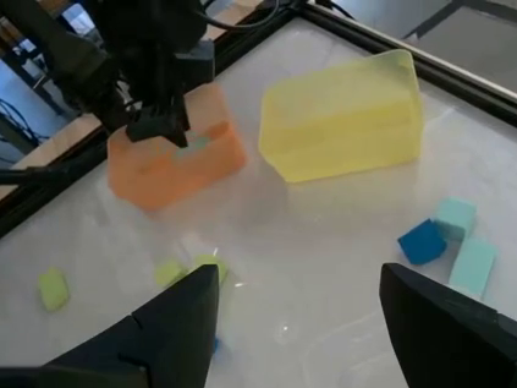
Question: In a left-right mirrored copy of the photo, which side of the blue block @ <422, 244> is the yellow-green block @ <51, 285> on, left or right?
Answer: right

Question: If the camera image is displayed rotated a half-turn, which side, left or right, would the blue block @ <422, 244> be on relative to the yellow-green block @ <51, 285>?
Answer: left

